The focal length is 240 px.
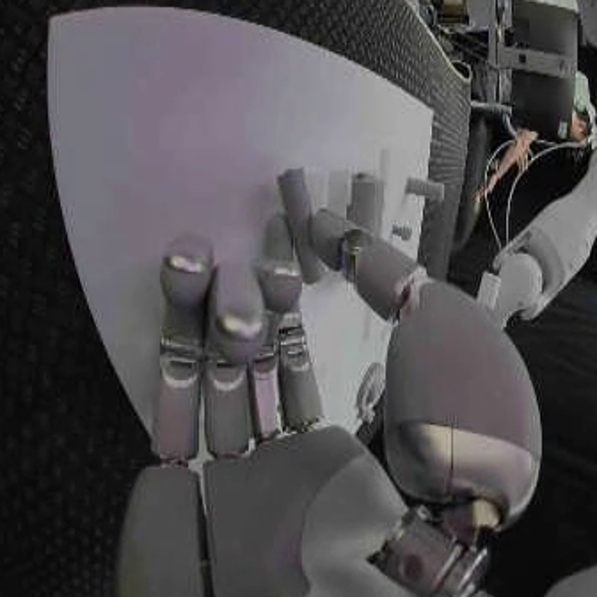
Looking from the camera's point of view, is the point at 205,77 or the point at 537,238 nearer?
the point at 205,77

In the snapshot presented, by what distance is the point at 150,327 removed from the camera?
10.0 centimetres

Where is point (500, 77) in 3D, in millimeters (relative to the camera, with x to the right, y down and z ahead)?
(876, -797, 629)

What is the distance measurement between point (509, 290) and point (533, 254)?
7.7 cm

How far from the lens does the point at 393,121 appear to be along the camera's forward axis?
19.7 cm

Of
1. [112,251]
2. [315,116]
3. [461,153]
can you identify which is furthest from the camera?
[461,153]

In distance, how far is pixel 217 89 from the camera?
0.09m

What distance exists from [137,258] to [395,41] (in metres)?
0.26

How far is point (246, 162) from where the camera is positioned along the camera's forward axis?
0.11m

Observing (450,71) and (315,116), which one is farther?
(450,71)

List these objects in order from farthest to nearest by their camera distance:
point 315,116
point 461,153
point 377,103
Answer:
1. point 461,153
2. point 377,103
3. point 315,116

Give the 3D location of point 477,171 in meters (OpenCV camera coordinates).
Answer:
(0.969, -0.562, 0.997)

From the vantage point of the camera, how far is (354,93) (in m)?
0.15

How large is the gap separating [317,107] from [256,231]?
76 millimetres

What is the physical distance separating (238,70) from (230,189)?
48mm

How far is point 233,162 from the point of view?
10.9 centimetres

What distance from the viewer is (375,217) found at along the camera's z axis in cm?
15.7

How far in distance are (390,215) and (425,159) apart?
5.37 inches

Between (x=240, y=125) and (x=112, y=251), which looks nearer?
(x=112, y=251)

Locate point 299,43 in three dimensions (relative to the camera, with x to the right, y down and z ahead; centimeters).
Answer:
(-0.3, -12.0, 10.9)

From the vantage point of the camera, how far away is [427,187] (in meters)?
0.22

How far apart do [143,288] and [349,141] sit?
0.15m

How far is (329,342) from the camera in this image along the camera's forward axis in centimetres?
21.7
